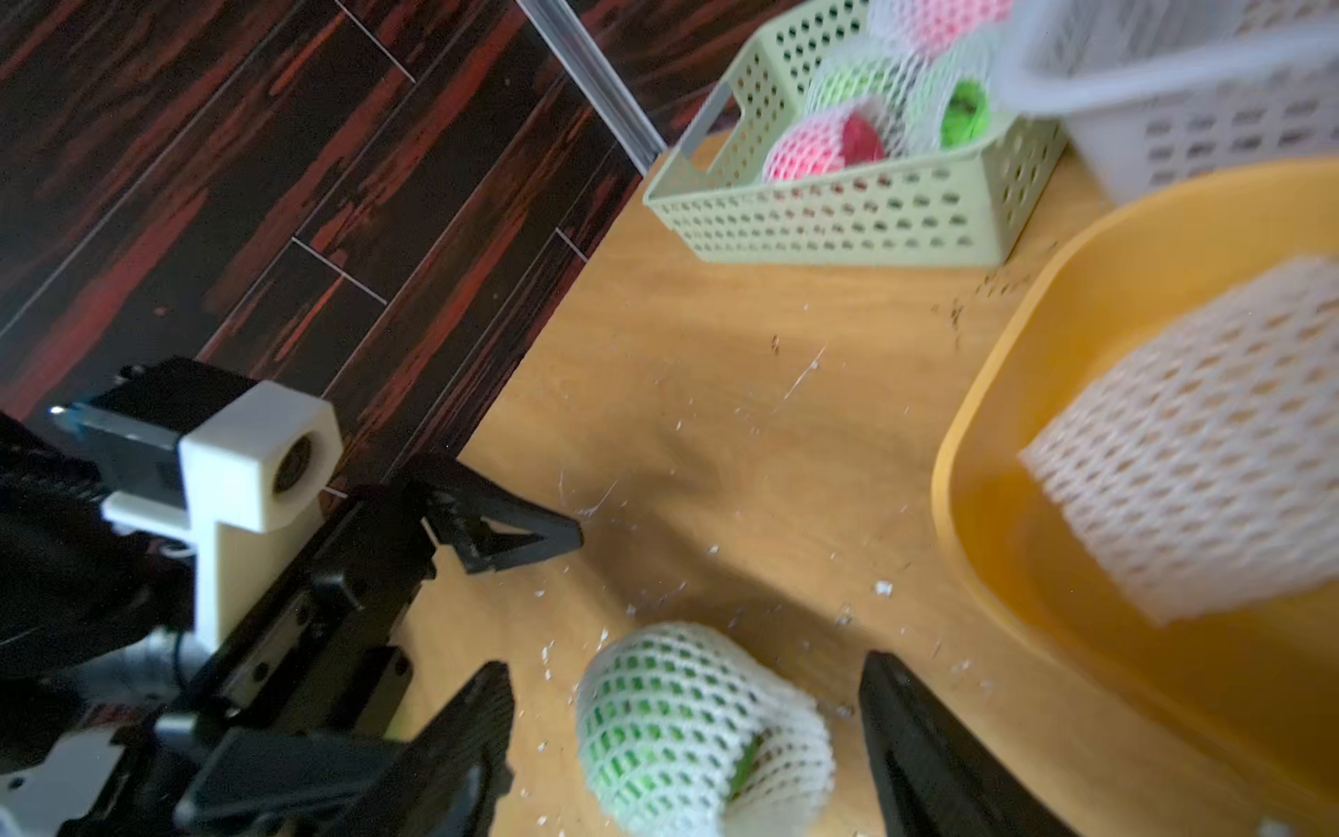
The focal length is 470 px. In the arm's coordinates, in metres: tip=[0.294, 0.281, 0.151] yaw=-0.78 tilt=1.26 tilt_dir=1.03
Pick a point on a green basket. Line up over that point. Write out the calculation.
Green basket: pixel (932, 210)
Going straight down, the gripper lands at: (907, 766)
Error right in the picture ≈ 0.097 m
Error up in the picture ≈ 0.222 m
Picture right, in the arm's axes = (cos(yaw), sin(yaw)) = (cos(-0.78), sin(-0.78)) = (0.711, -0.703)
Picture up, in the arm's axes = (-sin(yaw), cos(yaw)) = (0.703, 0.711)
Move = error right * picture right + error up * picture up = 0.097 * (0.711, -0.703) + 0.222 * (0.703, 0.711) = (0.225, 0.090) m
New position = tip + move = (0.294, 0.281) + (0.225, 0.090) = (0.519, 0.371) m
Distance to move = sqrt(0.225^2 + 0.090^2) = 0.242 m
Lined up before the move (within 0.02 m)? 0.242 >= 0.02, so no
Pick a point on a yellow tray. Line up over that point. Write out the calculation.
Yellow tray: pixel (1206, 660)
Going straight down, the gripper lands at: (907, 766)
Error right in the picture ≈ 0.101 m
Error up in the picture ≈ 0.020 m
Picture right, in the arm's axes = (cos(yaw), sin(yaw)) = (cos(-0.78), sin(-0.78)) = (0.711, -0.703)
Picture up, in the arm's axes = (-sin(yaw), cos(yaw)) = (0.703, 0.711)
Move = error right * picture right + error up * picture up = 0.101 * (0.711, -0.703) + 0.020 * (0.703, 0.711) = (0.086, -0.057) m
New position = tip + move = (0.294, 0.281) + (0.086, -0.057) = (0.380, 0.224) m
Distance to move = sqrt(0.086^2 + (-0.057)^2) = 0.103 m
Lined up before the move (within 0.02 m)? 0.103 >= 0.02, so no
